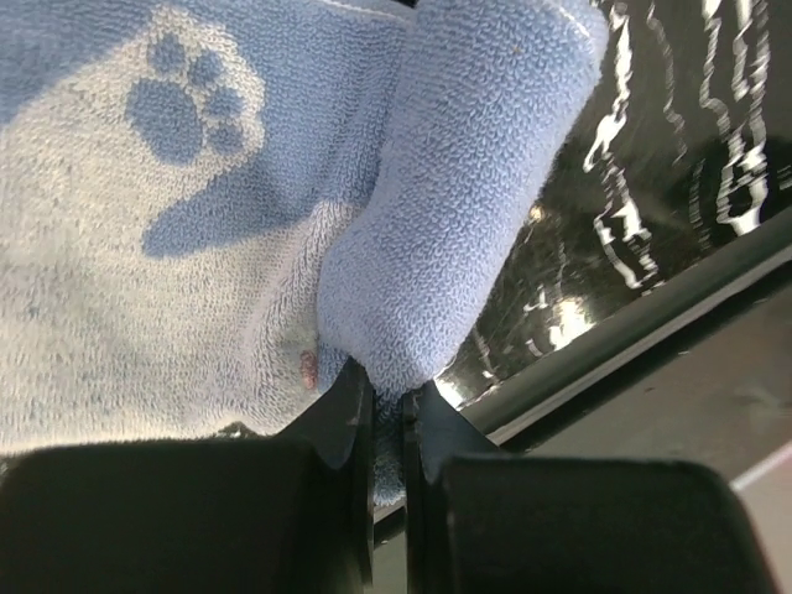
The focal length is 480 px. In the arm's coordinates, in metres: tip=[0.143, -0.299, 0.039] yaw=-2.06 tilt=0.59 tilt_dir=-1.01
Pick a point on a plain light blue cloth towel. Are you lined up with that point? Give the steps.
Plain light blue cloth towel: at (193, 145)
Where the gripper would land: (365, 325)
Offset right in the image ~ -0.051 m
Offset up in the image ~ 0.062 m
Image right, in the arm's axes = (cos(yaw), sin(yaw)) = (cos(-2.06), sin(-2.06)) = (-0.470, -0.883)
Image up, in the arm's axes = (-sin(yaw), cos(yaw)) = (0.883, -0.470)
Move = offset right * image right + offset up * image up = -0.051 * (-0.470, -0.883) + 0.062 * (0.883, -0.470) = (0.079, 0.016) m
Goal = tip + move = (0.143, -0.299) + (0.079, 0.016) = (0.222, -0.283) m
Length of the move = sqrt(0.079**2 + 0.016**2) = 0.081 m
Lined up (within 0.02 m)? 0.081 >= 0.02, so no
